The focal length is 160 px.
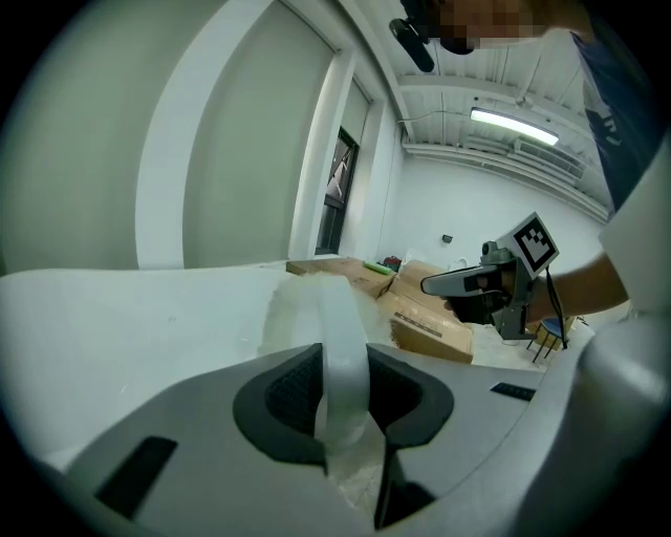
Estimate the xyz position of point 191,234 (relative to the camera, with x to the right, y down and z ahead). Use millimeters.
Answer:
(-746, -179, 634)

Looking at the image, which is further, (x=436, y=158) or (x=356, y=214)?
(x=436, y=158)

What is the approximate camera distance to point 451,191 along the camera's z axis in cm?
230.8

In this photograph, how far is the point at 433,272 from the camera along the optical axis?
3.307ft

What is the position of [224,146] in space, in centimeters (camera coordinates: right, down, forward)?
(-58.4, -64.3, 59.9)

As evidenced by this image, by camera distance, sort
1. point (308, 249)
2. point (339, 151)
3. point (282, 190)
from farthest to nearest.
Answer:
1. point (339, 151)
2. point (308, 249)
3. point (282, 190)

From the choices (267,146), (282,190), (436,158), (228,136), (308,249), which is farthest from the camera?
(436,158)

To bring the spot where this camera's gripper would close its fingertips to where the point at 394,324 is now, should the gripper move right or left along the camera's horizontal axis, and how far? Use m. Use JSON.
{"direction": "right", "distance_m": 0.258}

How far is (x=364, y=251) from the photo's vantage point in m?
2.16

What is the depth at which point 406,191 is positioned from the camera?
2.66 metres

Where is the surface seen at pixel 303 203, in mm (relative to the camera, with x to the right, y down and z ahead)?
(-250, -491, 1127)

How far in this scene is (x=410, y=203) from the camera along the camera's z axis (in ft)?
8.76

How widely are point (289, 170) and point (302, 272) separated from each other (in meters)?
0.76

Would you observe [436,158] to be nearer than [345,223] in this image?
No

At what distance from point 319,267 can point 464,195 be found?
300.2 centimetres

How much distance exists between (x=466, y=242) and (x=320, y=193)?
2725 mm

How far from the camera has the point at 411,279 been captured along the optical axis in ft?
3.25

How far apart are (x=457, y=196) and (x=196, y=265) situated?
139.98 inches

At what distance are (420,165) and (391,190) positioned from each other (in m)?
0.95

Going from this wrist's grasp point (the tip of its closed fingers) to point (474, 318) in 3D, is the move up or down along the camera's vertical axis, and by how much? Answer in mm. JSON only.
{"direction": "down", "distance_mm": 23}

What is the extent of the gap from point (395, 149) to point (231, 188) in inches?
94.99

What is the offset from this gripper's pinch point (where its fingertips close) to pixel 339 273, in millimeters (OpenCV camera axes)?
(5, -30, 804)

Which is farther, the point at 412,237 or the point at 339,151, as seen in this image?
the point at 412,237

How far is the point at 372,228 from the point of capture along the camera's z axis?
2.14 m

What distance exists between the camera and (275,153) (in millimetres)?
856

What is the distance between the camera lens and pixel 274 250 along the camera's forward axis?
114.5cm

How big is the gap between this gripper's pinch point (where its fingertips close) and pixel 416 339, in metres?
0.68
